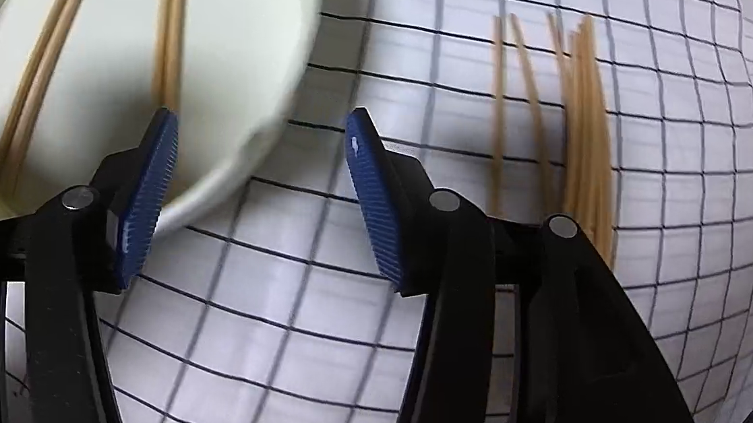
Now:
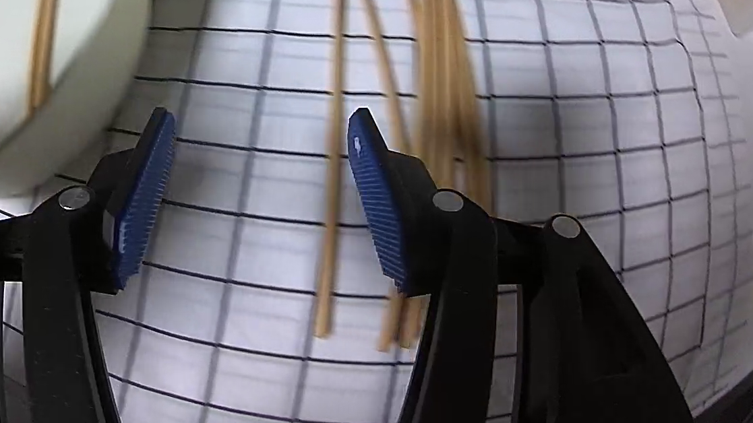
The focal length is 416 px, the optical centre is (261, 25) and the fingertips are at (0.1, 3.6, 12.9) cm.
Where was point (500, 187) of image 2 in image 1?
[618, 254]
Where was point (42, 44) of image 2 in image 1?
[168, 61]
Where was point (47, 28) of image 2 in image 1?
[174, 42]
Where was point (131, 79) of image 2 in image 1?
[281, 121]
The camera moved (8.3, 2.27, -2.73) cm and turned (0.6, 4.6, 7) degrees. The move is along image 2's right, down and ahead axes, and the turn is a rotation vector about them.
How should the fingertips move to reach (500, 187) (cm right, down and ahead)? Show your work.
In image 1: (618, 254)
Lens distortion: too large to triangulate
Depth by eye ≈ 19.2 cm
Right of the camera ≈ 13.4 cm
Down from the camera ≈ 9.1 cm
From the fingertips = (right, down, depth) - fingertips = (13.4, 9.1, 19.2) - (0.1, 3.6, 12.9) = (13.3, 5.5, 6.3) cm
If I closed now, would that point be between the fingertips? no
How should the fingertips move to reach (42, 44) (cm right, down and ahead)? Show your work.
In image 1: (168, 61)
Lens distortion: too large to triangulate
Depth by eye ≈ 26.7 cm
Right of the camera ≈ -15.6 cm
Down from the camera ≈ 1.4 cm
From the fingertips = (right, down, depth) - fingertips = (-15.6, 1.4, 26.7) - (0.1, 3.6, 12.9) = (-15.7, -2.2, 13.8) cm
If I closed now, would that point be between the fingertips? no
